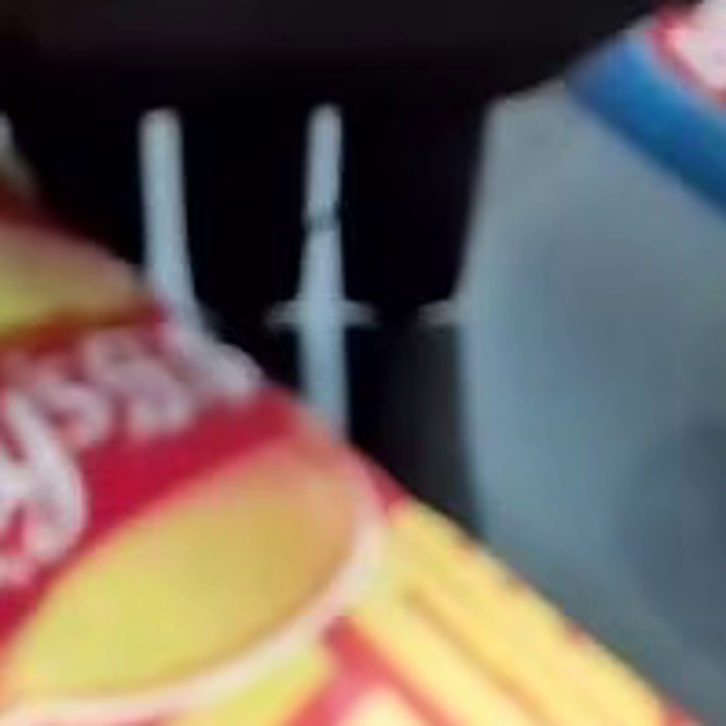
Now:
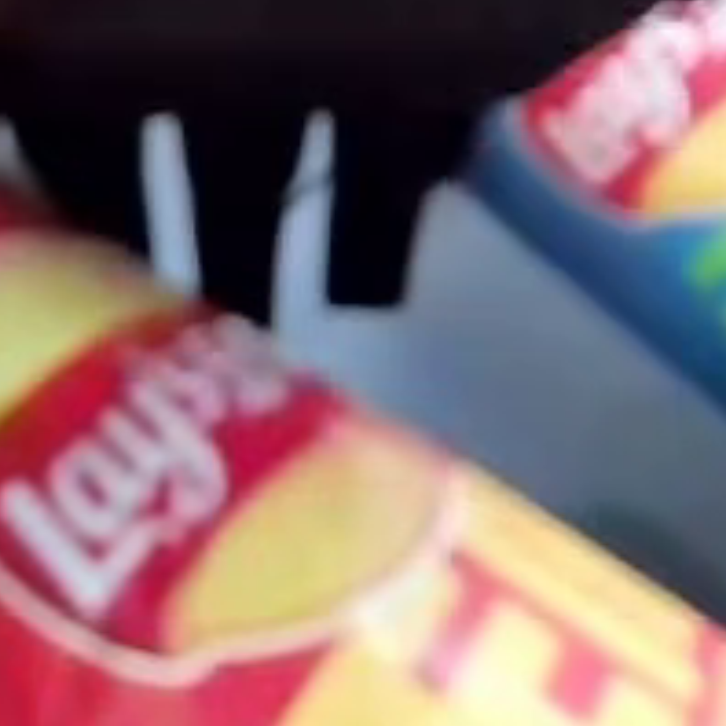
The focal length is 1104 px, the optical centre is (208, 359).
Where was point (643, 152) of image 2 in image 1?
out of view
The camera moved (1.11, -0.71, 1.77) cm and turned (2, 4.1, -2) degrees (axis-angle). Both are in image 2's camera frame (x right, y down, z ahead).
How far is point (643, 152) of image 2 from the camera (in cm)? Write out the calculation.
Same point in image 1: out of view, so can't triangulate
Estimated depth ≈ 14.7 cm
